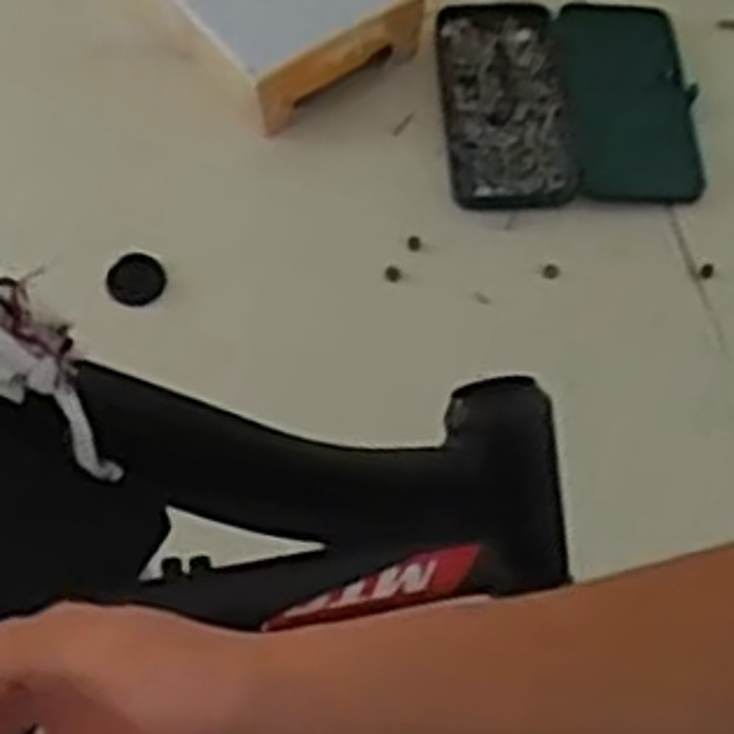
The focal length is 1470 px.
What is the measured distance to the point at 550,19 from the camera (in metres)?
1.54

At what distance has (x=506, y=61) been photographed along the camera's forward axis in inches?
59.85

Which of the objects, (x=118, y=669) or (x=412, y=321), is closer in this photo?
(x=118, y=669)

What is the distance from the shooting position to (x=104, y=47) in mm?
1436

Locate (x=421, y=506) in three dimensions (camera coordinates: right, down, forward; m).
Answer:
(0.030, 0.076, 0.808)

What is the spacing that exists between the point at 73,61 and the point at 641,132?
56.5 cm

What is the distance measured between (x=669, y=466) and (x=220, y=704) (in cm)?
90.1

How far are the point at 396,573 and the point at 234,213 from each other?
2.501ft

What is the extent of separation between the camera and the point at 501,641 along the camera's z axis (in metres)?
0.49

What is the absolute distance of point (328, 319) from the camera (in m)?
1.37

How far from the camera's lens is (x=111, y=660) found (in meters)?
0.46

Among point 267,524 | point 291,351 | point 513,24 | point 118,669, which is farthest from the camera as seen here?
point 513,24

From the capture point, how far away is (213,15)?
164.7 centimetres

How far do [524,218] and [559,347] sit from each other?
0.486 feet

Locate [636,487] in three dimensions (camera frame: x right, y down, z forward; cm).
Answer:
(23.4, 10.5, 129.7)

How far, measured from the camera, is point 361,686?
1.565 feet

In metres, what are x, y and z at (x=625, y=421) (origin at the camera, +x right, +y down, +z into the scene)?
(0.228, 0.049, 1.326)

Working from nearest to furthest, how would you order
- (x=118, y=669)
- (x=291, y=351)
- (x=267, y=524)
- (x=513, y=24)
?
(x=118, y=669)
(x=267, y=524)
(x=291, y=351)
(x=513, y=24)

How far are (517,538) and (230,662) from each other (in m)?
0.38

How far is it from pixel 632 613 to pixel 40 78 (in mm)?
1071

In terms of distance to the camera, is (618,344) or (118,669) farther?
(618,344)

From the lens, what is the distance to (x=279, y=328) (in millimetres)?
1365

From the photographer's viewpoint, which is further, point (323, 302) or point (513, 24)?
point (513, 24)
